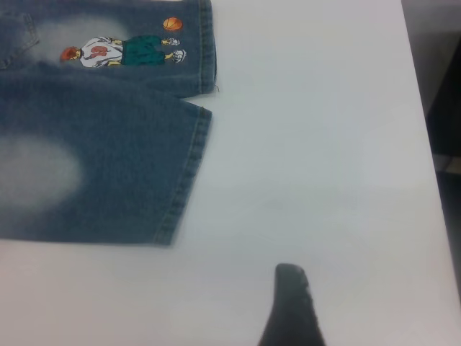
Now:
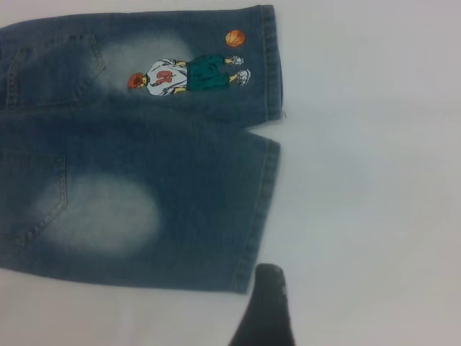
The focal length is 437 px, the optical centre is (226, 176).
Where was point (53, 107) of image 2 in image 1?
out of view
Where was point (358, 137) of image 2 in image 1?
[286, 109]
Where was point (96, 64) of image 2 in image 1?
[29, 38]
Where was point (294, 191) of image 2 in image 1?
[224, 154]
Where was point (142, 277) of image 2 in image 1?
[57, 234]
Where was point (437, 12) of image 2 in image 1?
[357, 14]
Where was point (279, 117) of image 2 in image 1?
[212, 90]
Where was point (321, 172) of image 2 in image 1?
[250, 138]
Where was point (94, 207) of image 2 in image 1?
[11, 165]
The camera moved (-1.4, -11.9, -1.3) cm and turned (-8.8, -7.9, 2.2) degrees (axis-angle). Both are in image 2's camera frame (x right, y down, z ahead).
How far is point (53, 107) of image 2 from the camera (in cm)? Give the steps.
In image 1: out of view, so can't triangulate
Estimated depth ≈ 58.9 cm
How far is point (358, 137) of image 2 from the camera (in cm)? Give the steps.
In image 1: (286, 109)
Lens distortion: small
Without the rotation = (286, 109) rotated by (8.8, 7.9, -2.2) degrees = (348, 31)
Parallax in y = 31 - 137 = -106 px
Pixels from centre = 31 - 176 = -145 px
Depth = (focal length · move down - pixels from centre · move ahead) / parallax = (437 · (-11.9) - (-145) · (-1.3)) / (-106) = (-5200.3 - 188.5) / (-106) = -5388.8 / (-106) = 50.8 cm
